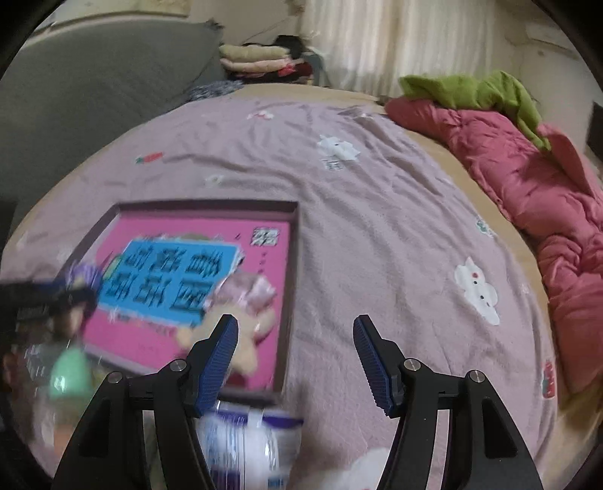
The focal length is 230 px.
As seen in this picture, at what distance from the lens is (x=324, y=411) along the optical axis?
0.147m

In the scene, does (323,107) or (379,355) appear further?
(323,107)

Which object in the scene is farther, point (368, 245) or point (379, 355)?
point (368, 245)

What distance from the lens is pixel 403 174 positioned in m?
0.411

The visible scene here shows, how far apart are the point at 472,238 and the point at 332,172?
0.860 feet

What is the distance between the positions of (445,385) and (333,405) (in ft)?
0.377

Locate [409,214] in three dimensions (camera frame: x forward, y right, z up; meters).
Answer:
(0.318, 0.168, 0.066)

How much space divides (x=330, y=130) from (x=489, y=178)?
46.3cm

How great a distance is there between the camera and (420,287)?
231 millimetres

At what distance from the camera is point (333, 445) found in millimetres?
128

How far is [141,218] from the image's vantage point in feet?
0.971

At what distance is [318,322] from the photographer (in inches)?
7.91

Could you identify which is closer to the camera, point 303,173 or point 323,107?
point 303,173

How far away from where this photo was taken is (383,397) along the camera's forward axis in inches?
2.65

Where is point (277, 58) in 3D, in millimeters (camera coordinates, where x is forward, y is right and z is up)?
(1219, -143, 1443)

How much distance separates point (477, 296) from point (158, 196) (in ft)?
1.621

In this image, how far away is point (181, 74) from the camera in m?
0.830
